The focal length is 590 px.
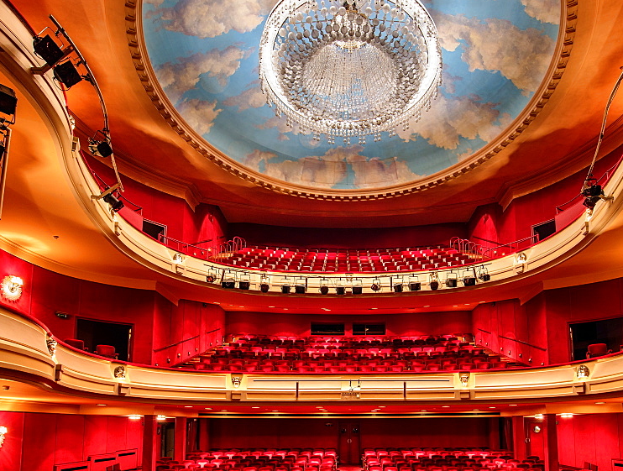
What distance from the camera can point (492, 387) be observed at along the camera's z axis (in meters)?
14.1

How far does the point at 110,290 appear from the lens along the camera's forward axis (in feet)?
54.1

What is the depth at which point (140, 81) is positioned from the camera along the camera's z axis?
44.6 ft

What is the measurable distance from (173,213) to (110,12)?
325 inches

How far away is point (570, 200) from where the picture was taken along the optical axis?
1621 cm

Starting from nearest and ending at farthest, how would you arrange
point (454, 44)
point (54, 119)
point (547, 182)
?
point (54, 119) < point (454, 44) < point (547, 182)

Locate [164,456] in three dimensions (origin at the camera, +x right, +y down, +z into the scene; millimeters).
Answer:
(-4118, 6204, 17329)

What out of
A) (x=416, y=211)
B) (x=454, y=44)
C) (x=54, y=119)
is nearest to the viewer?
(x=54, y=119)

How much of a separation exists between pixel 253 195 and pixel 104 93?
724 centimetres

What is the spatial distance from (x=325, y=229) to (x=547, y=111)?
459 inches

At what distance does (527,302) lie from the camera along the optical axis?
17667 mm

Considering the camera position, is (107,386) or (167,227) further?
(167,227)

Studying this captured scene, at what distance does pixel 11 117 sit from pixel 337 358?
38.1 feet

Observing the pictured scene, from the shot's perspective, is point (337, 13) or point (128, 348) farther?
point (128, 348)

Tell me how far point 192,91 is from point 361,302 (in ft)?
28.4

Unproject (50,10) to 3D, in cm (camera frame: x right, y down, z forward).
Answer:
(-487, -423, 1135)

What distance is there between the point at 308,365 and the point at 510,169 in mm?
8371

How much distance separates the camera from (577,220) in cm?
1296

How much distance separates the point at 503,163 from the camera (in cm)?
1720

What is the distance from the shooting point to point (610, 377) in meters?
11.3

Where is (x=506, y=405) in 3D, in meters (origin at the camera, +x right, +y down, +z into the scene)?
(4.80, 4.16, 14.43)

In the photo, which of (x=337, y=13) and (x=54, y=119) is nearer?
(x=54, y=119)

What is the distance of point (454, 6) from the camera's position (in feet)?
45.5
